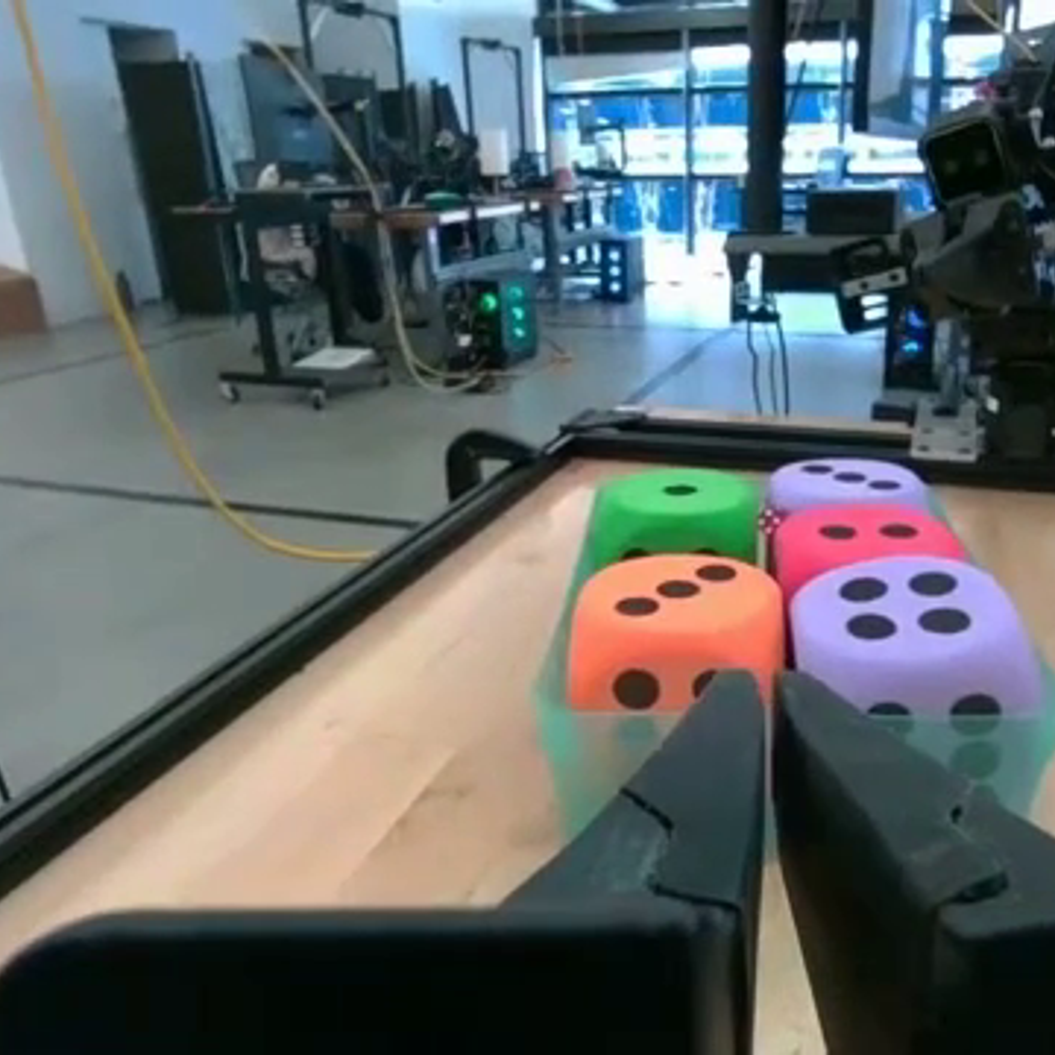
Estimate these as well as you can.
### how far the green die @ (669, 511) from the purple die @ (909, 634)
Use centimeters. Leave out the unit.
16.2

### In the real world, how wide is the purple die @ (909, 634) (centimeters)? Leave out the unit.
8.0

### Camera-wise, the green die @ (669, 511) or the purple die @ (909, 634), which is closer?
purple die

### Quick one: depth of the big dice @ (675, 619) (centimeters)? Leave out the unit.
35.1

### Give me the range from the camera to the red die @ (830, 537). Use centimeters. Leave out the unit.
43.1

